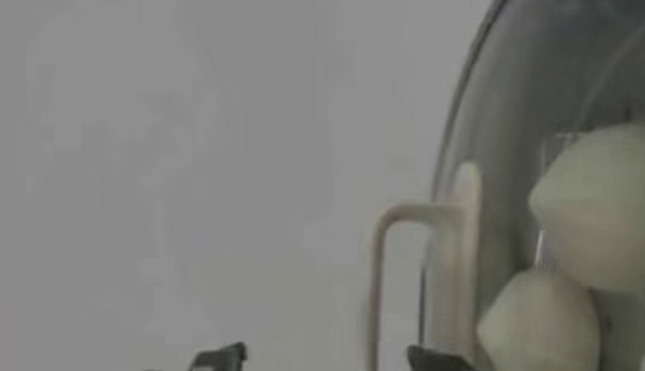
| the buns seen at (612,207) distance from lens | 23.8 cm |
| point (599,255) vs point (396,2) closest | Point (599,255) |
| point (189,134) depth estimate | 54.5 cm |
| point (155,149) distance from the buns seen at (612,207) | 41.5 cm |
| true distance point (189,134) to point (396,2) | 23.9 cm |
